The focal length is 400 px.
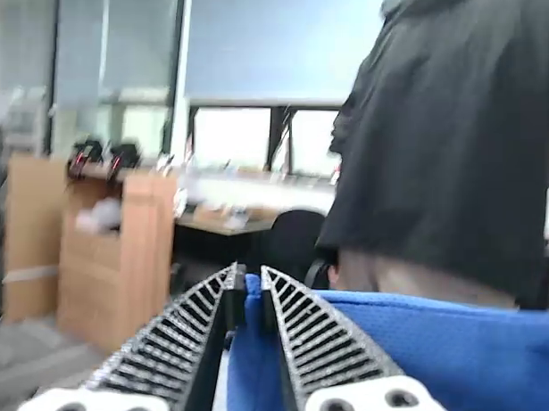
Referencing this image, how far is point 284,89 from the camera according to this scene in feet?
7.271

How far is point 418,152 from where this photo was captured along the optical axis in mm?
682

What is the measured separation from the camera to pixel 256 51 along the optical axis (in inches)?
90.83

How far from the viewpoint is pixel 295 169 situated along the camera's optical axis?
2.187m

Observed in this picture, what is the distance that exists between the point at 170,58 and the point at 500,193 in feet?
7.971

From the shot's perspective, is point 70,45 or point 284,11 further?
point 70,45

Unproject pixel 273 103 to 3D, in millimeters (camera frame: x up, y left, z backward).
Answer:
(565, 5, -2251)

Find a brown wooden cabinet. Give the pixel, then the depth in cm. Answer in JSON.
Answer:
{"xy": [109, 253], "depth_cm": 174.3}

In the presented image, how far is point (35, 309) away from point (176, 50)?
1.725 m

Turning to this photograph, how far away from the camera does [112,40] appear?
2.778 meters

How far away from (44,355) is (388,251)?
163.4cm

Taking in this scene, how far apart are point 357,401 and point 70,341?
209.5cm

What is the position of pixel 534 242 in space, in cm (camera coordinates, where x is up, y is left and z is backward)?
(-5.6, -39.9, -63.3)

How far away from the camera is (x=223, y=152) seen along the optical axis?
247.8 cm

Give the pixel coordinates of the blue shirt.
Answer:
[420, 352]

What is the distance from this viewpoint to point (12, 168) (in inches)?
74.93

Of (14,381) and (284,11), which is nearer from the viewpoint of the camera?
(14,381)

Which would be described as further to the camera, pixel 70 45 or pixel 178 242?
pixel 70 45

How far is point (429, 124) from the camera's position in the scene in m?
0.672
